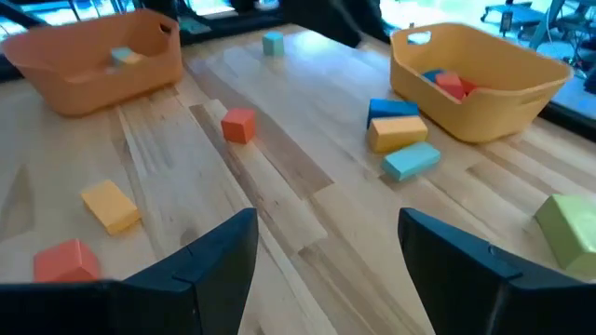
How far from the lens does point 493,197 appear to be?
1.025ft

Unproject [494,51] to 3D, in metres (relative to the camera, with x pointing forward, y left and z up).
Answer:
(0.427, -0.270, 0.167)

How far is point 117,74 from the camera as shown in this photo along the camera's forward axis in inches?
15.80

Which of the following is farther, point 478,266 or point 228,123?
point 228,123

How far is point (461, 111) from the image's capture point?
0.350 metres

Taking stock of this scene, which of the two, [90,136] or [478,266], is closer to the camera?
[478,266]

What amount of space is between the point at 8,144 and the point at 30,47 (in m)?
0.149

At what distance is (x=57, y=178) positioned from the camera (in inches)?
12.74

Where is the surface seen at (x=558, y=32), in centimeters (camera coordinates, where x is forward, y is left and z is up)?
(268.0, -226.8, 122.2)

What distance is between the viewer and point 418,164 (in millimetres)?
324

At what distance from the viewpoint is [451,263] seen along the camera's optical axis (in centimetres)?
7.4

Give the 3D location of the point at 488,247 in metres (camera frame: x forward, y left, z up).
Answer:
(0.073, -0.045, -0.019)

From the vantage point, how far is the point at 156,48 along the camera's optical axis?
1.678 feet

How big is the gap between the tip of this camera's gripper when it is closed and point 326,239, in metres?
0.170

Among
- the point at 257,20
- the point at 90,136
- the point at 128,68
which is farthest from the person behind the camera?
the point at 257,20

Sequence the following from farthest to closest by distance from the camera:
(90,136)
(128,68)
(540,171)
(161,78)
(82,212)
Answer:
1. (161,78)
2. (128,68)
3. (90,136)
4. (540,171)
5. (82,212)

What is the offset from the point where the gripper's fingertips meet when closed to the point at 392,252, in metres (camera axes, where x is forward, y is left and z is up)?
(0.155, -0.067, -0.055)

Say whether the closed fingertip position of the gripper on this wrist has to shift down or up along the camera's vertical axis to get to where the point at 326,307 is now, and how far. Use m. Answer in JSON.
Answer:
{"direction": "down", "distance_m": 0.086}

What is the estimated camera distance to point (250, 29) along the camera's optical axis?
64.6 centimetres

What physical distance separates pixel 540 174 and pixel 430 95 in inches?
6.02

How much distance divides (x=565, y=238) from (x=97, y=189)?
1.391ft

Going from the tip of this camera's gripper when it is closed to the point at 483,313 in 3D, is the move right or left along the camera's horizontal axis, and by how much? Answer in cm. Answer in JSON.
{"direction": "right", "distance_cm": 2.8}

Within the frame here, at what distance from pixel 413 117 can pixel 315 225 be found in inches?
7.19

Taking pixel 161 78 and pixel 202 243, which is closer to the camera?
pixel 202 243

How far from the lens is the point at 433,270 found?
0.272 feet

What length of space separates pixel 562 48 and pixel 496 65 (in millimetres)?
3132

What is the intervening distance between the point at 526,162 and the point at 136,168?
449 mm
